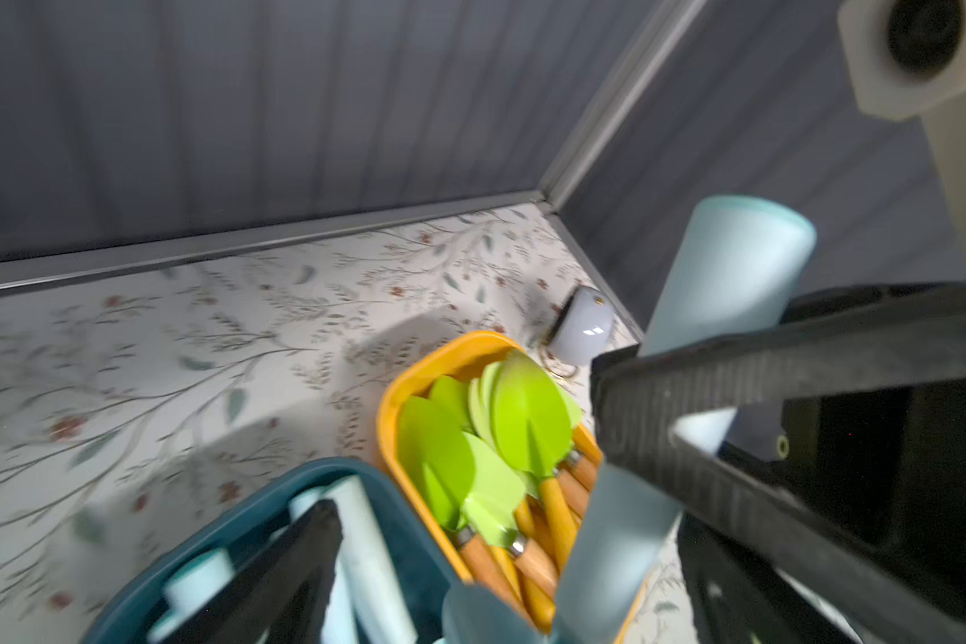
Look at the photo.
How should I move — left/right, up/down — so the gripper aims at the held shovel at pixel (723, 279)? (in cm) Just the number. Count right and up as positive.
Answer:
4.0, 5.9
